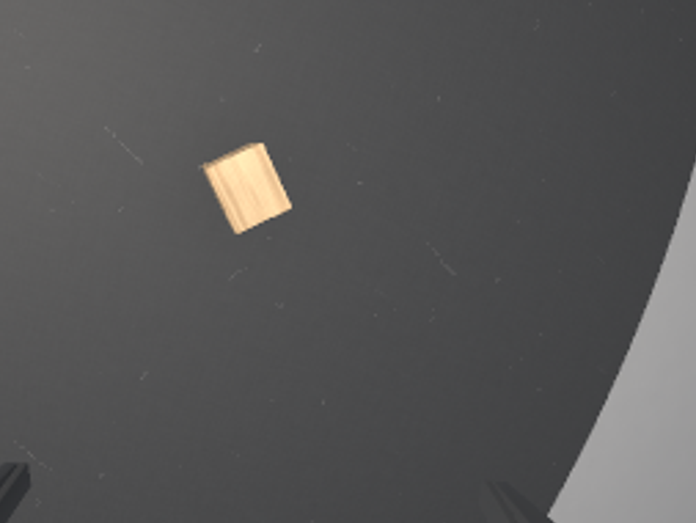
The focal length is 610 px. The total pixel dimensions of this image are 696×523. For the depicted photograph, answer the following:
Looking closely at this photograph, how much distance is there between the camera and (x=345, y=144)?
0.353 metres

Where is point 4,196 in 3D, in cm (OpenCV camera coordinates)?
(-19.1, -3.8, 30.3)

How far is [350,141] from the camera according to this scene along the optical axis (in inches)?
13.91

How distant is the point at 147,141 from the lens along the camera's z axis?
0.321 metres

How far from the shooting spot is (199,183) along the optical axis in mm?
334

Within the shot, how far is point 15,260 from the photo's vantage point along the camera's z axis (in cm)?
31.2

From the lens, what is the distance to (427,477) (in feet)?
1.358

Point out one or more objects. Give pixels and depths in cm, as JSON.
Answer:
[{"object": "block", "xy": [246, 185], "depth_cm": 29.9}]

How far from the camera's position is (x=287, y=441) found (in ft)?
1.242

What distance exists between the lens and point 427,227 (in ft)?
1.236

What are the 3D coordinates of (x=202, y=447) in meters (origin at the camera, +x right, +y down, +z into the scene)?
(-0.090, 0.116, 0.364)
